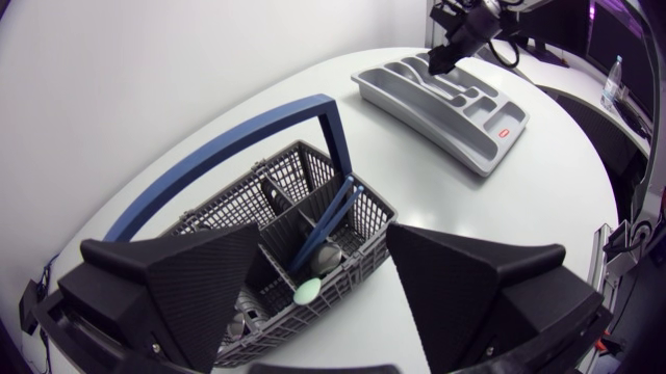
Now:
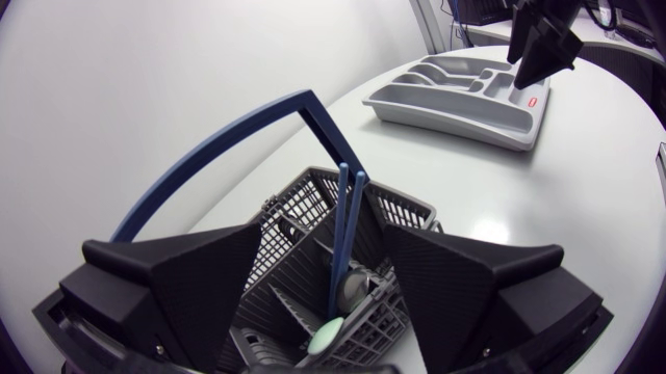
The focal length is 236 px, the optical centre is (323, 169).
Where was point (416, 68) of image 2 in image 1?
[410, 59]
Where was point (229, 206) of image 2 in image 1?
[200, 143]
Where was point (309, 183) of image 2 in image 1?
[295, 153]
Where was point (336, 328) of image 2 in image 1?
[317, 288]
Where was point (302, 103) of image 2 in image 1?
[324, 110]
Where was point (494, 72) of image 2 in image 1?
[480, 93]
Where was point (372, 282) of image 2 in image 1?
[342, 256]
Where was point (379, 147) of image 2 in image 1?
[353, 121]
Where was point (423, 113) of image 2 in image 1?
[403, 109]
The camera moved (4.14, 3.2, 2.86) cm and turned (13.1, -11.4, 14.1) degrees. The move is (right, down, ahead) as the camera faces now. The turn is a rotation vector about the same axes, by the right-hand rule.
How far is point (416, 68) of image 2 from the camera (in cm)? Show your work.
Same point in image 1: (410, 59)
Lens distortion: too large to triangulate
Depth by eye ≈ 53.8 cm
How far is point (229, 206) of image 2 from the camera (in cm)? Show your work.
Same point in image 1: (200, 143)
Lens distortion: too large to triangulate
Depth by eye ≈ 51.9 cm
